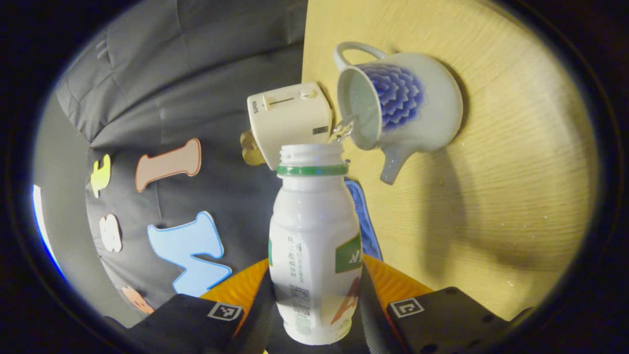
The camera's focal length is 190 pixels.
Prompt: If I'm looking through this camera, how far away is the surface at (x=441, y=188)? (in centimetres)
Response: Approx. 15.5 cm.

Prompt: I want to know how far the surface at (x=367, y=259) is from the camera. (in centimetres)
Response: Approx. 12.1 cm.

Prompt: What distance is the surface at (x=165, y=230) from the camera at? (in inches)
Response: Approx. 18.4 in.

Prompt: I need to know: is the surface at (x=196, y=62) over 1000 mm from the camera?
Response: No.

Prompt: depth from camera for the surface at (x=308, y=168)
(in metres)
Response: Approx. 0.087 m.

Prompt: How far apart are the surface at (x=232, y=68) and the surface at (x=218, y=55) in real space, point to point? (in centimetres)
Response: Approx. 8.5 cm.

